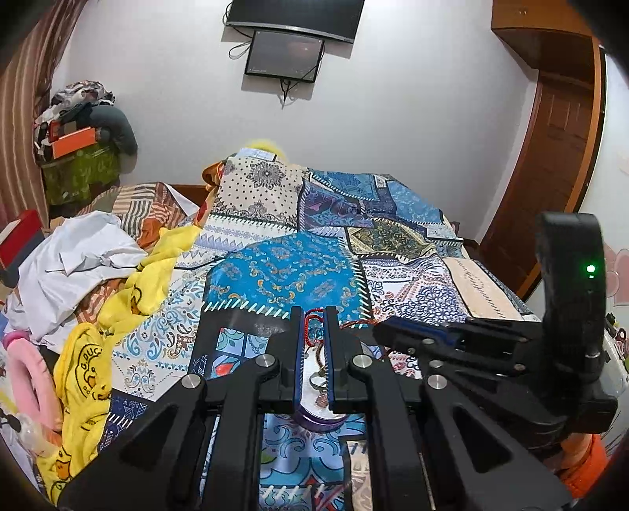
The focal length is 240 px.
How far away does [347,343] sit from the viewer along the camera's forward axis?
91 millimetres

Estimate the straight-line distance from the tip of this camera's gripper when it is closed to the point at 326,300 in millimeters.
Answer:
198

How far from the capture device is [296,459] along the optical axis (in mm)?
147

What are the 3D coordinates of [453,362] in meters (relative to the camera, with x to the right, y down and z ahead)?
(0.072, 0.057, 0.102)

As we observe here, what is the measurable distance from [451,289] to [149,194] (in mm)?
1028

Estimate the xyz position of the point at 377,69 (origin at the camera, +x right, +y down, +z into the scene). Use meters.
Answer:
(0.383, -1.133, 1.139)

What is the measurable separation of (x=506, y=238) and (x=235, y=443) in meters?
2.37

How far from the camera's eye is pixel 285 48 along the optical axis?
95.7 cm

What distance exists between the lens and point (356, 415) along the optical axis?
19.6 cm

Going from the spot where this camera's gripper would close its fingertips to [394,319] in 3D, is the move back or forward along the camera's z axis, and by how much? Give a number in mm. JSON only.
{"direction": "forward", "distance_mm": 38}

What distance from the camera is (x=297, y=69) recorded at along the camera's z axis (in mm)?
1046

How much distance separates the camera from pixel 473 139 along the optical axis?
1.46 meters

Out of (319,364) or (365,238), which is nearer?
(319,364)

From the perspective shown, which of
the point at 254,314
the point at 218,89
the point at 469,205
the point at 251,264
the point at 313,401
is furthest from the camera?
the point at 469,205

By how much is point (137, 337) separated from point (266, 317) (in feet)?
0.55

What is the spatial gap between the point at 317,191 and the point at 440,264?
1.378 feet

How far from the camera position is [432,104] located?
1.29 metres

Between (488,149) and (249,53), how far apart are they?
1.92 metres

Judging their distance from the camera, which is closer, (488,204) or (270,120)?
(270,120)

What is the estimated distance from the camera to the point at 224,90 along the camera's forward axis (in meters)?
1.11

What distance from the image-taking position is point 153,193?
0.79 meters

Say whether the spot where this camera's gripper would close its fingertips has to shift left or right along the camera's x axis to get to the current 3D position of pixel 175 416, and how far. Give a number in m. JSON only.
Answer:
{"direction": "left", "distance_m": 0.038}

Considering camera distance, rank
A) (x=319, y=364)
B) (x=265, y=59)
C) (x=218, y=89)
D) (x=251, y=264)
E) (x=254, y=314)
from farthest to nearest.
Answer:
(x=218, y=89)
(x=265, y=59)
(x=251, y=264)
(x=254, y=314)
(x=319, y=364)

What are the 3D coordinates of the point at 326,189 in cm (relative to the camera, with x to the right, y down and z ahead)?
(3.6, -20.3, 74.9)

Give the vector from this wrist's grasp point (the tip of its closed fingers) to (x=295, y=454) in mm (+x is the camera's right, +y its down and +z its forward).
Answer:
(-17, 136, 21)

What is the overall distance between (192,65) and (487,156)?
7.475 feet

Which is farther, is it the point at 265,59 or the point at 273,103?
the point at 273,103
